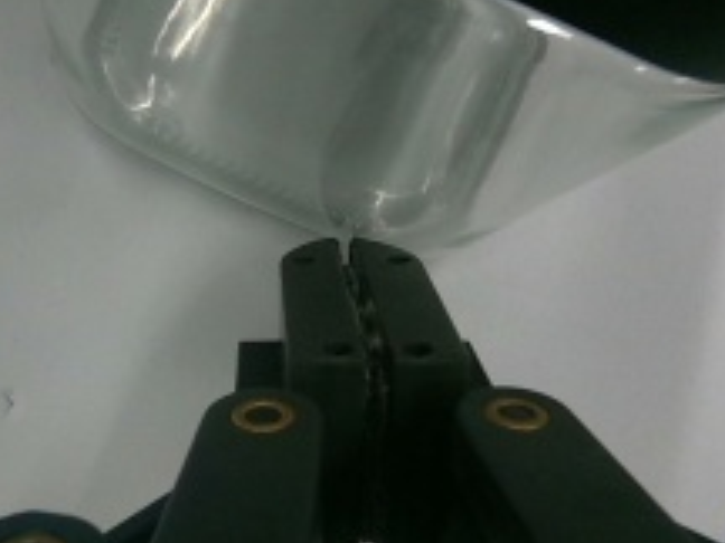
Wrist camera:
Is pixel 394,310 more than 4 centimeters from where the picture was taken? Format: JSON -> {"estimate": true}
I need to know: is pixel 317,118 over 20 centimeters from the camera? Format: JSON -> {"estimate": false}
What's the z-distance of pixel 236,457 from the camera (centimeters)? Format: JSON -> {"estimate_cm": 6.6}
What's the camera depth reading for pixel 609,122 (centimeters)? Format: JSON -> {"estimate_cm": 12.5}
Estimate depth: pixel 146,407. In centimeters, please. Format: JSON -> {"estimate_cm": 10.3}
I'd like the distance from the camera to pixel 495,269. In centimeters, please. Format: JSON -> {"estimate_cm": 12.2}
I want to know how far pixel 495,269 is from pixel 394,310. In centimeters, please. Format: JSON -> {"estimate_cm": 3.9}
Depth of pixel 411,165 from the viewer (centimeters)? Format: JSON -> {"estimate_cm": 10.9}
